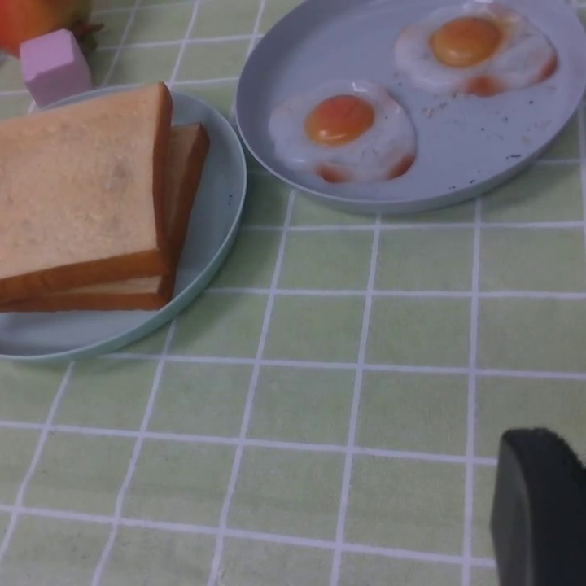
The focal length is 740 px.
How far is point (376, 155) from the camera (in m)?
0.385
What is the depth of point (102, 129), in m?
0.390
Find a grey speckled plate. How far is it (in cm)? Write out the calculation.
Pixel: (483, 135)
Opposite edges: (235, 107), (576, 107)
Size in the image = 576 - 235 = 341 px
True size: about 17.9 cm
Depth = focal length * true size / size in the image = 740 * 17.9 / 341 = 38.8 cm
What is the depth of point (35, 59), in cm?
46.0
